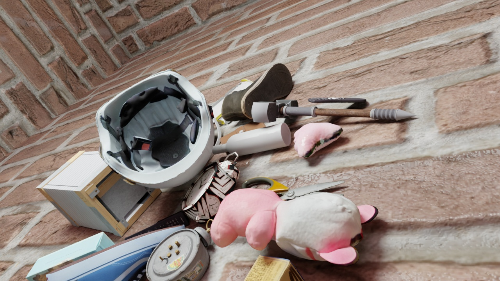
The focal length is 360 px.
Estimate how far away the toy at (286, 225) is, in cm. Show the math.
Edge pixels: (217, 211), (362, 232)
Real span across the view ≈ 20.5 cm
Apparent span = √((362 - 217)² + (232 - 211)²) = 147 px
Depth = focal length · real span / apparent span = 360 · 20.5 / 147 = 50.2 cm
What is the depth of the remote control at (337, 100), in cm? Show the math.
Edge pixels: (308, 100), (366, 100)
Real span across the view ≈ 12.5 cm
Apparent span = 366 - 308 = 58 px
Depth = focal length · real span / apparent span = 360 · 12.5 / 58 = 77.6 cm
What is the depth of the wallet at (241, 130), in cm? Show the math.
Edge pixels: (220, 141), (264, 123)
Real span across the view ≈ 12.1 cm
Apparent span = √((264 - 220)² + (141 - 123)²) = 48 px
Depth = focal length · real span / apparent span = 360 · 12.1 / 48 = 90.8 cm
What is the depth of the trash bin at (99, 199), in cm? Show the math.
Edge pixels: (63, 164), (132, 225)
Real span across the view ≈ 22.8 cm
Apparent span = √((132 - 63)² + (225 - 164)²) = 92 px
Depth = focal length · real span / apparent span = 360 · 22.8 / 92 = 89.2 cm
